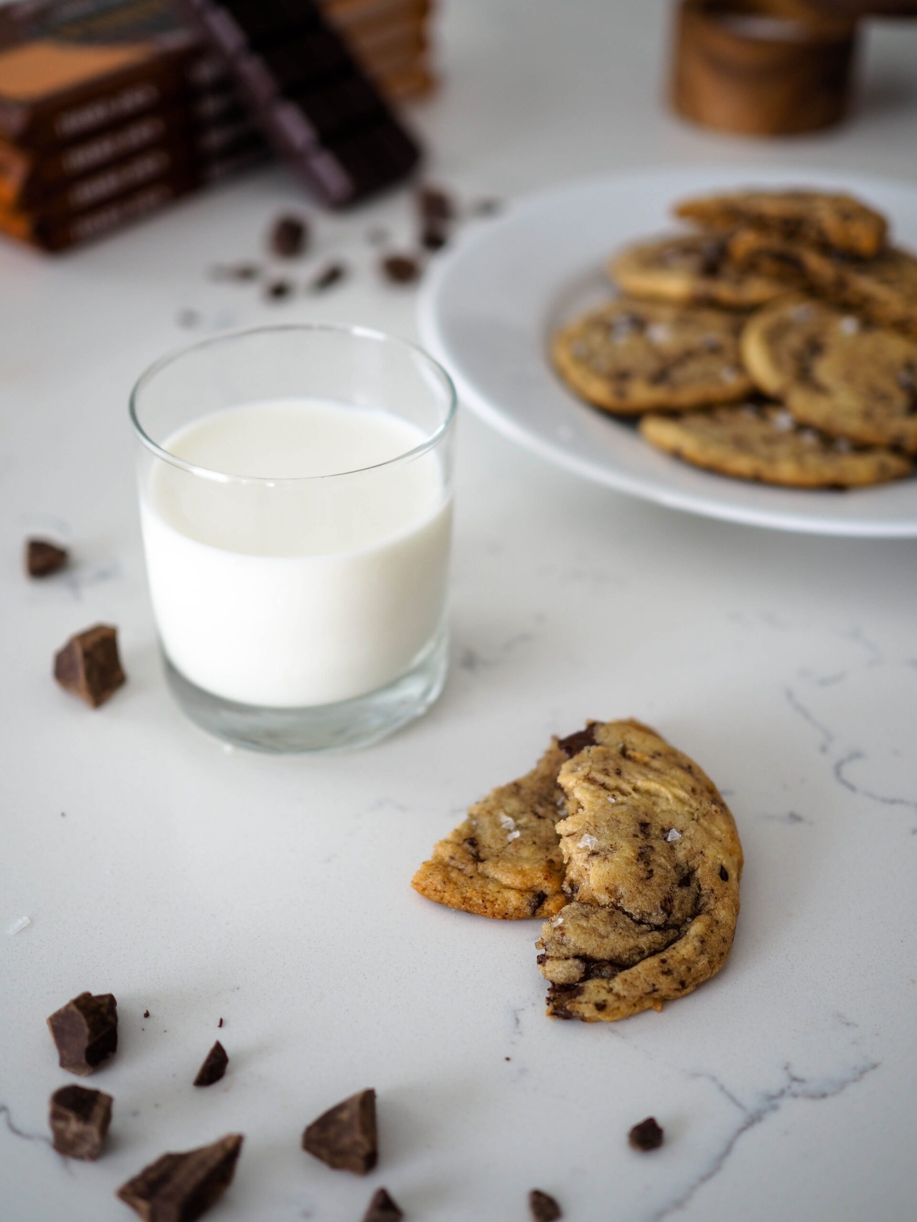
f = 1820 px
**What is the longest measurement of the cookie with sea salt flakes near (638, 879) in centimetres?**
My estimate is 6.6 centimeters.

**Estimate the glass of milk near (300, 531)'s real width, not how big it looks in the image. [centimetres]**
7.7 centimeters, roughly.

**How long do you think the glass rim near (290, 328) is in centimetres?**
Somewhere around 8.2 centimeters.

